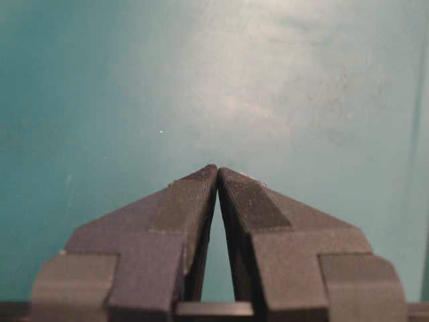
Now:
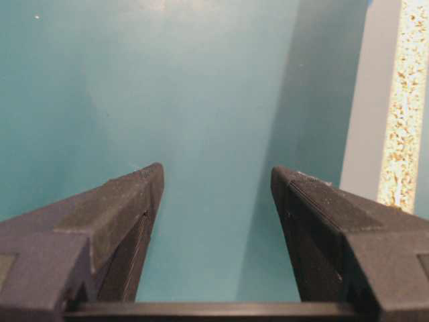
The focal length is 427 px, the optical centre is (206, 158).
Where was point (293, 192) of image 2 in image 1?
on the gripper
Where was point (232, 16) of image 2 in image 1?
[372, 154]
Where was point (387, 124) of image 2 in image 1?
out of view
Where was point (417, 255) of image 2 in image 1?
on the gripper
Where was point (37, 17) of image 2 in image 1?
[161, 130]
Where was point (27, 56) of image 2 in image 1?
[145, 168]
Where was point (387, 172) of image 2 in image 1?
out of view
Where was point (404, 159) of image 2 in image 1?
out of view
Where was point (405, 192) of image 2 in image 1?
out of view
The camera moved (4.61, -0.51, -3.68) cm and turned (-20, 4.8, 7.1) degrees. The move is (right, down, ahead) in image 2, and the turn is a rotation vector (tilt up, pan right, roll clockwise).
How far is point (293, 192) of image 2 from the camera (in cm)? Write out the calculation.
In image 1: it moves with the camera, so can't triangulate
Estimated depth: about 11.8 cm
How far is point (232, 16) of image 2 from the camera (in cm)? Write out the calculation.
In image 1: (372, 154)
Lens distortion: small
Without the rotation = (372, 154) rotated by (20, -4.8, -7.1) degrees = (331, -19)
Disparity in x = 331 - 232 = 99 px
Pixels from centre = 331 - 206 = 125 px
Depth = (focal length * move right - pixels from centre * move ahead) / disparity = (427 * 4.61 - 125 * (-3.68)) / 99 = (1968.47 - (-460)) / 99 = 2428.47 / 99 = 24.5 cm
